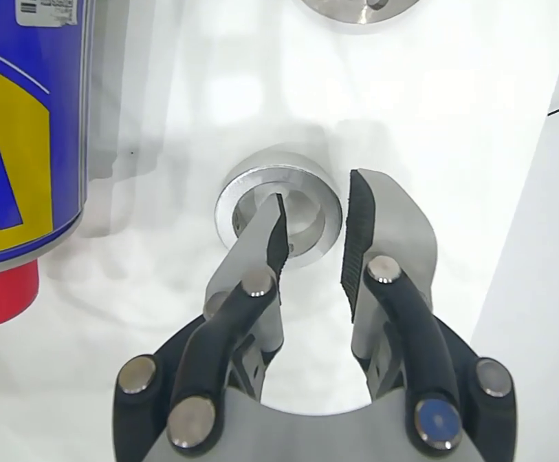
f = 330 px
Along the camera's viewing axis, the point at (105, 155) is 139 mm out.
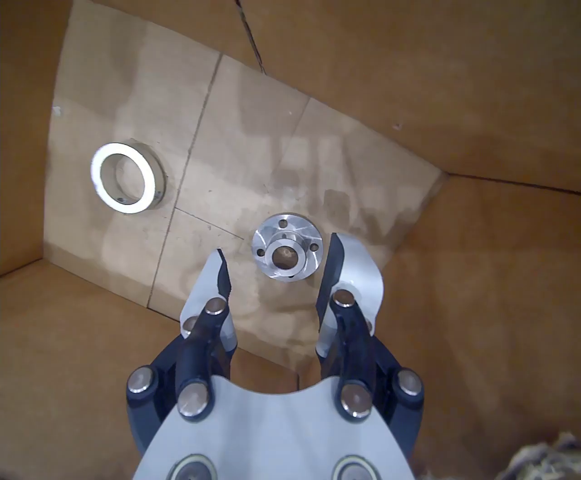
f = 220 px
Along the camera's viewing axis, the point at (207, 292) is 93 mm out.
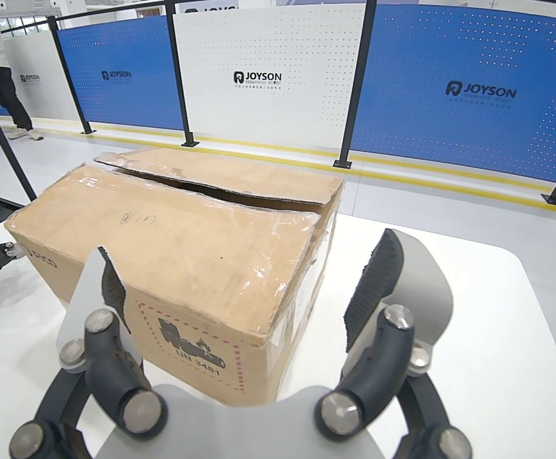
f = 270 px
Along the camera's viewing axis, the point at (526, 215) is 1737 mm out.
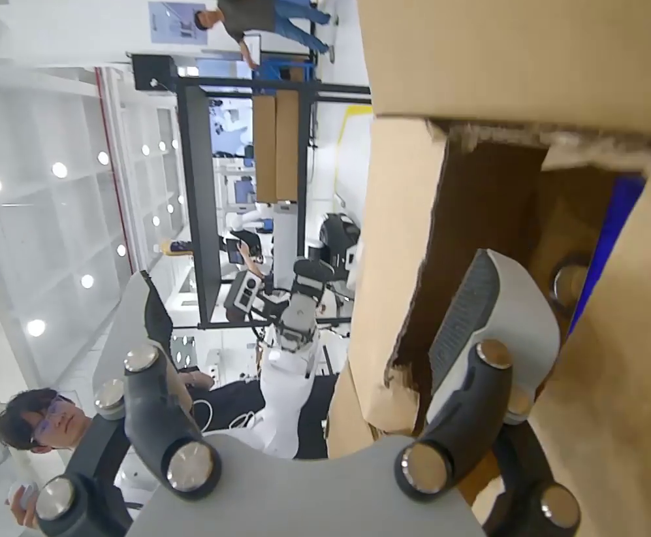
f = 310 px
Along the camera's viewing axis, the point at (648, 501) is 73 mm out.
